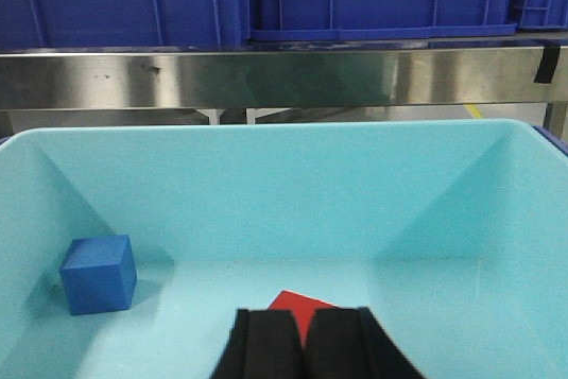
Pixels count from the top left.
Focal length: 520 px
width of the blue cube in scene: 0.045 meters.
measured depth of the light blue tub: 0.275 meters.
the blue cube z-depth: 0.307 meters.
